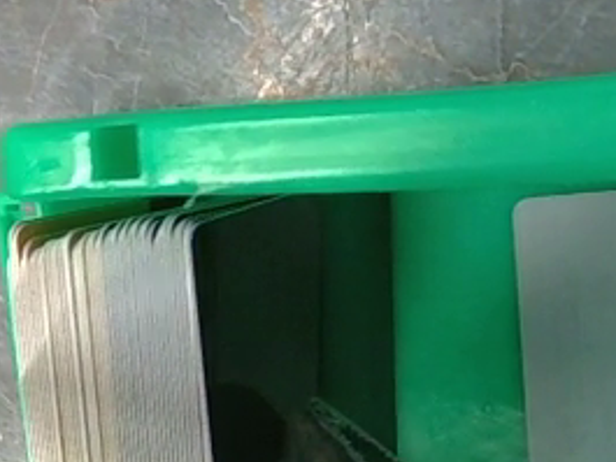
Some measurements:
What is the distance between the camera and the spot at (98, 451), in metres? Maybe 0.134 m.
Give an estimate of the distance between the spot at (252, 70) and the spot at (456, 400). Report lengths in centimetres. Estimated: 7.7 cm.
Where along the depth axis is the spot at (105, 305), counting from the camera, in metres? Looks like 0.127 m.
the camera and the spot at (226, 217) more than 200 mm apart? No
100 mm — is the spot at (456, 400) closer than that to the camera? No
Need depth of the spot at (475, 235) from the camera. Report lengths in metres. Around 0.175 m.
